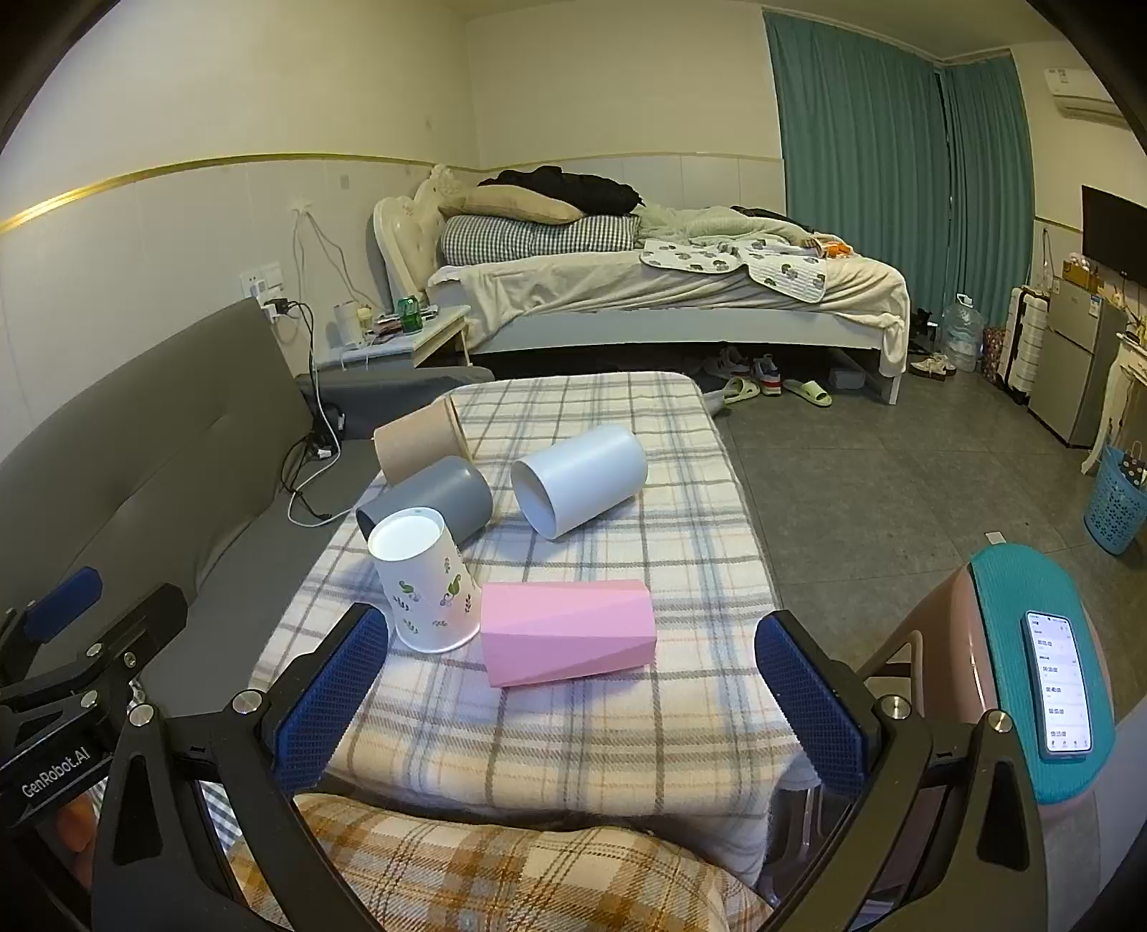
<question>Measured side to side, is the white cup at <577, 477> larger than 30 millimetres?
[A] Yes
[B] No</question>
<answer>[A] Yes</answer>
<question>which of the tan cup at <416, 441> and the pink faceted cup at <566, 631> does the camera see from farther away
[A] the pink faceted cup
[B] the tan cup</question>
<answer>[B] the tan cup</answer>
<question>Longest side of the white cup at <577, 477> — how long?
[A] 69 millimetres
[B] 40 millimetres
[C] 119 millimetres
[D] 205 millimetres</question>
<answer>[C] 119 millimetres</answer>
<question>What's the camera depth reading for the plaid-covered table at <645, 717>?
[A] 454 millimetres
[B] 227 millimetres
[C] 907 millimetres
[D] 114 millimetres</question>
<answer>[B] 227 millimetres</answer>
